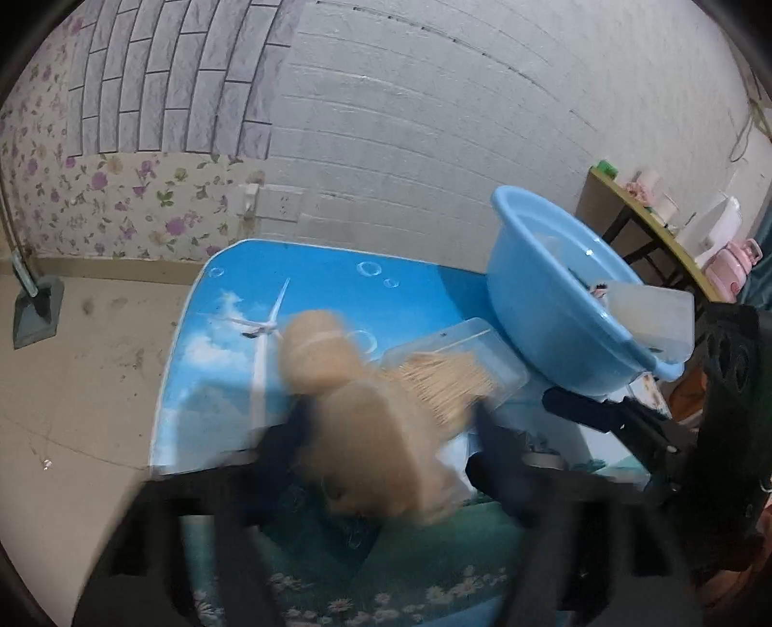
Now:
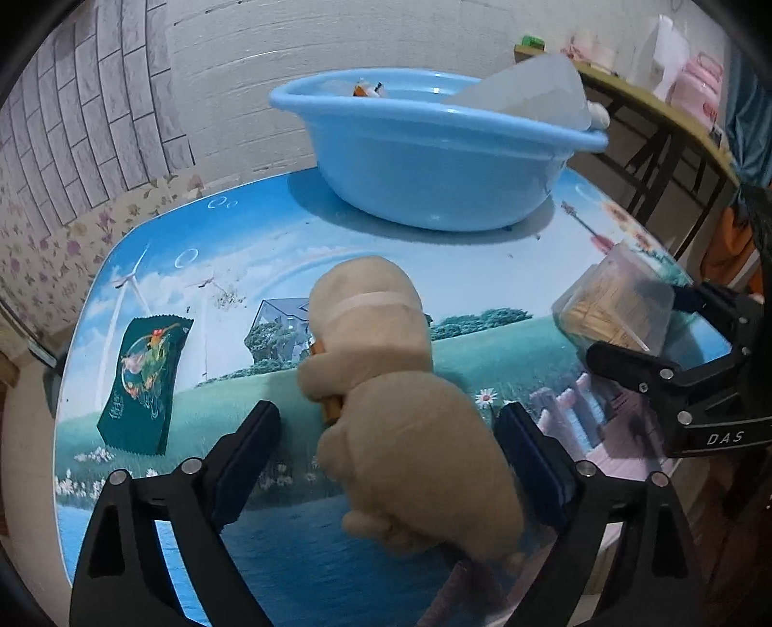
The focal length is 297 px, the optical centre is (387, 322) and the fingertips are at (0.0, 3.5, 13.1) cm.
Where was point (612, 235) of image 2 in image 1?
[641, 397]
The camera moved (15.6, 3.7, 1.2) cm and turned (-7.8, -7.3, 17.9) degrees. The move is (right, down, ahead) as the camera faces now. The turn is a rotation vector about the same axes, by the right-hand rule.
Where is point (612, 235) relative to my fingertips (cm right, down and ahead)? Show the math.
In image 1: (641, 397)
Lens distortion: too large to triangulate
Estimated depth ≈ 22.2 cm
Right of the camera ≈ 22.3 cm
Down from the camera ≈ -8.6 cm
From the fingertips = (right, down, depth) − fingertips = (22.3, -8.6, 22.2) − (0.0, 3.5, 13.1) = (22.3, -12.1, 9.1) cm
Between the fingers? no
